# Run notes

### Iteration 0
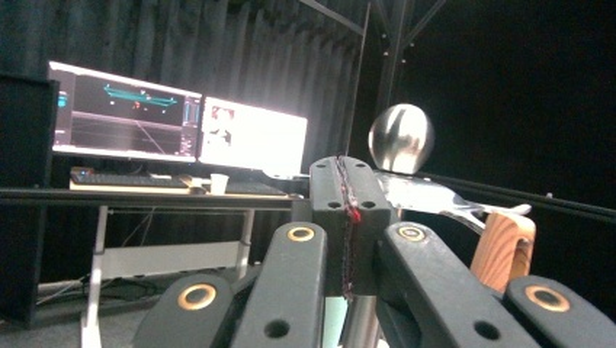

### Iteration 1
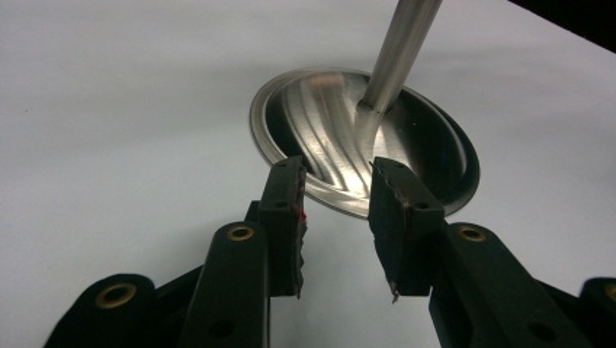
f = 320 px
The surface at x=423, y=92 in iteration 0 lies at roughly 1.47 m from the camera.
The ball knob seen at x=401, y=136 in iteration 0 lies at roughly 0.15 m from the camera.
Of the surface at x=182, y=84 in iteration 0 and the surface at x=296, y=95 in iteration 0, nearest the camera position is the surface at x=182, y=84 in iteration 0.
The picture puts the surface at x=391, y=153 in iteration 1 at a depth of 0.19 m.
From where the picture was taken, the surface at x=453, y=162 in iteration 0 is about 1.34 m away.
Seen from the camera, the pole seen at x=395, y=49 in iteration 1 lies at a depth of 0.16 m.
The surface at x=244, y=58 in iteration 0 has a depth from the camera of 2.09 m.
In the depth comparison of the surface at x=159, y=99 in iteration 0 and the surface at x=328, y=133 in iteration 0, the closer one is the surface at x=159, y=99 in iteration 0.
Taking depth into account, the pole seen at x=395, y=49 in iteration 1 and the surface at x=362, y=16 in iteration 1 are 0.23 m apart.
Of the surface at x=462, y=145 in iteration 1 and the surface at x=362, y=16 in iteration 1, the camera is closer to the surface at x=462, y=145 in iteration 1.
